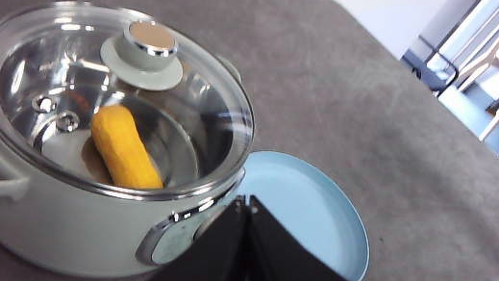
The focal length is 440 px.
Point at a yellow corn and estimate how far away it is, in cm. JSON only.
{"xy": [117, 140], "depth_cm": 39.8}
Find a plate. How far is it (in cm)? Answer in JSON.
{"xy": [310, 205], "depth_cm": 57.0}
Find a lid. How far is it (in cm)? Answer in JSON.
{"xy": [58, 61], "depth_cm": 42.5}
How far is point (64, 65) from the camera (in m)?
0.43
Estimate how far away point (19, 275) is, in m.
0.37
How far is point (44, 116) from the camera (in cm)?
42.7
